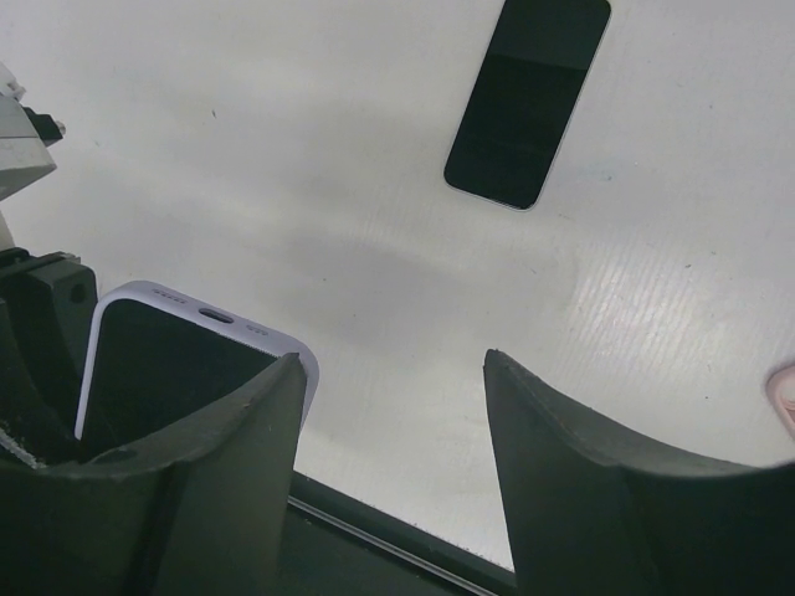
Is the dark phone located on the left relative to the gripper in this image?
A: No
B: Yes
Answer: B
